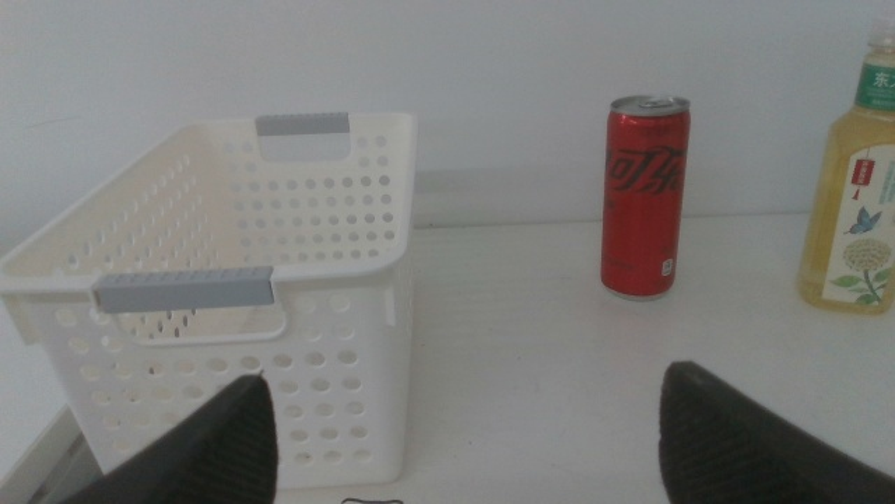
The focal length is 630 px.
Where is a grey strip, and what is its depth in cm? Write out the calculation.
Position in the image: (132, 293)
Endpoints: (95, 295), (270, 285)
Span in the image = sqrt((270 - 95)^2 + (295 - 285)^2) = 175 px
Real span: about 7.0 cm
Distance from the camera = focal length * real span / span in the image = 630 * 7.0 / 175 = 25.2 cm
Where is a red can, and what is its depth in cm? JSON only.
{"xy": [648, 132], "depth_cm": 42.1}
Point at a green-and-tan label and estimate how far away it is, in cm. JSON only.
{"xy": [874, 97], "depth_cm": 40.6}
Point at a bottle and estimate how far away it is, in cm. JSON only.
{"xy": [849, 237], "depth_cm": 43.7}
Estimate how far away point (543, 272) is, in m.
0.559
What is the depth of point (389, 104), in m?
0.593
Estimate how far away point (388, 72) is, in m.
0.578
